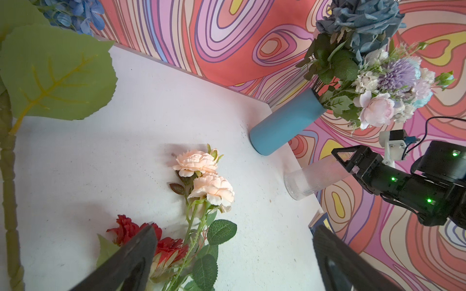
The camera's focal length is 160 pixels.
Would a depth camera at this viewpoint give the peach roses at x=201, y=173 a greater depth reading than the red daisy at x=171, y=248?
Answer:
yes
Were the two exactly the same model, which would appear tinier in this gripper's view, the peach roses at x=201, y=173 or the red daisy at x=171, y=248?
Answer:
the peach roses
